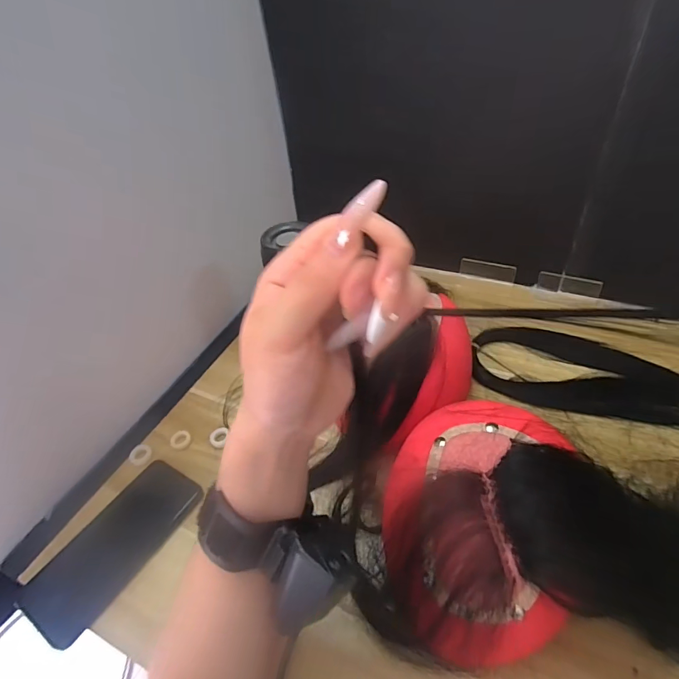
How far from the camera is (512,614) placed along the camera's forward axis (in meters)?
0.27

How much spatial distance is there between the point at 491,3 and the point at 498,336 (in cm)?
42.7

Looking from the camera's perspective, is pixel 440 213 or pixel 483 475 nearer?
pixel 483 475

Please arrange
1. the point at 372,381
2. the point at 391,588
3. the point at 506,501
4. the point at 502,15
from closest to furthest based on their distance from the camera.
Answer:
the point at 506,501 → the point at 391,588 → the point at 372,381 → the point at 502,15

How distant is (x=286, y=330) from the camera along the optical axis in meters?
0.18

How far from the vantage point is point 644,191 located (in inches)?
20.63

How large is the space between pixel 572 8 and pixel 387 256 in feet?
1.84

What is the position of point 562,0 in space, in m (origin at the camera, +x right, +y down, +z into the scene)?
(0.268, -0.407, 0.508)

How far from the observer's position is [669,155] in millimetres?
497

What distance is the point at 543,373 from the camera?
0.50 m

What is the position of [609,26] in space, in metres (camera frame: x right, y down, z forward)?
(0.315, -0.365, 0.495)

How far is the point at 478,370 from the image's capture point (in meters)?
0.53

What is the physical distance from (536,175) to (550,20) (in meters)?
0.18

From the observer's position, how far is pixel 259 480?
22.4 centimetres

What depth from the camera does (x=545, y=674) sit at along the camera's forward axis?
0.31m

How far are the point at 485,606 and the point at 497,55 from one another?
2.074ft

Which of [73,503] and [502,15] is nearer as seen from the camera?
[73,503]

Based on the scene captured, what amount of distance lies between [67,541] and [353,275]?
0.43 meters

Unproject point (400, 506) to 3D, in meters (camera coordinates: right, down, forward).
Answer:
(0.047, 0.128, 0.325)

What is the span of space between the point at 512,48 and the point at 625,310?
0.37 meters

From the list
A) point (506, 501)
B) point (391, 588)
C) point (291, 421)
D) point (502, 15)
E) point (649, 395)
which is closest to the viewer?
point (291, 421)

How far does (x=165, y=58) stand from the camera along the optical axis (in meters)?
0.41

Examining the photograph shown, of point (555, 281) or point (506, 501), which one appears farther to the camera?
point (555, 281)
